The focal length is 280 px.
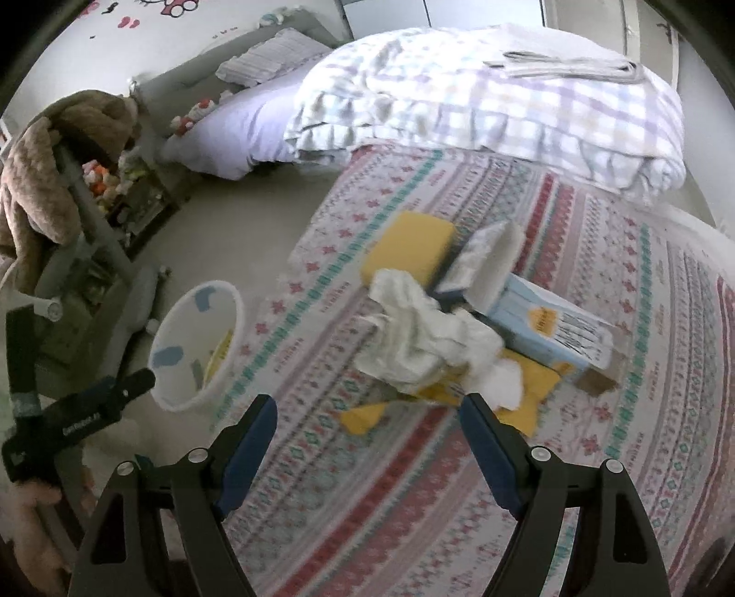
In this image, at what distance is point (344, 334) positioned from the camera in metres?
0.247

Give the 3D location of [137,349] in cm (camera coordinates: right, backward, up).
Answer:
(-85.3, -78.1, -9.7)

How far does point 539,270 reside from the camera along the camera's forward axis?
23.3cm

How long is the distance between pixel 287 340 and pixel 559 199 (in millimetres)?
353

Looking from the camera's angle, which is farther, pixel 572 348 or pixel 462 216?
pixel 462 216

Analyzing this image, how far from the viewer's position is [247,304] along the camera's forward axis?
0.737 metres

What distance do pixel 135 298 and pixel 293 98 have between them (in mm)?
844

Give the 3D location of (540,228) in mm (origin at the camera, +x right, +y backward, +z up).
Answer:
(185, -255, 102)

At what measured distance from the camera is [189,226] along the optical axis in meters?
1.098

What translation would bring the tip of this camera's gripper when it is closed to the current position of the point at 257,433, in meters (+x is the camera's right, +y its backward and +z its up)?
(-0.040, 0.043, -0.001)

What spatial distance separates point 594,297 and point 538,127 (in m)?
0.206

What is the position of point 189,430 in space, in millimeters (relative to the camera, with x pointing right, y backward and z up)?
(-468, -590, -279)

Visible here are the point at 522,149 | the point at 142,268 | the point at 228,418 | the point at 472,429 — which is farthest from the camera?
the point at 142,268

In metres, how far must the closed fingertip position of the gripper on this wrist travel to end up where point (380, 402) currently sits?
0.067

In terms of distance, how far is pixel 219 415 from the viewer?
0.236m

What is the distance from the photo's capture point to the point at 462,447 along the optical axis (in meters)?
0.181

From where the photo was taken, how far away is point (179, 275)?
91.6cm

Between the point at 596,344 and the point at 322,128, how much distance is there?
0.520 metres

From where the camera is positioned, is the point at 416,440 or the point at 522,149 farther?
the point at 522,149

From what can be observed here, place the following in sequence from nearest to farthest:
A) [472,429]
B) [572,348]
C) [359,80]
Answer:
[472,429], [572,348], [359,80]

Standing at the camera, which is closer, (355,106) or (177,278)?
(355,106)

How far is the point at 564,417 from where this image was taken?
0.555 ft

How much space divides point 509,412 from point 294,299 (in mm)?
221

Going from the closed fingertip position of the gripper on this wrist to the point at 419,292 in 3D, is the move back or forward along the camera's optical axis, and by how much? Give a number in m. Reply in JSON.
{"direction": "forward", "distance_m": 0.044}

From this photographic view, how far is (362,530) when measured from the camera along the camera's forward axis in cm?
16.5

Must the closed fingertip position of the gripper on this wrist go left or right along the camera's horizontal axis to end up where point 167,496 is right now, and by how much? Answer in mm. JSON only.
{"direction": "left", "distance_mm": 58}

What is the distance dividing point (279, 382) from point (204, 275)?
83.0 centimetres
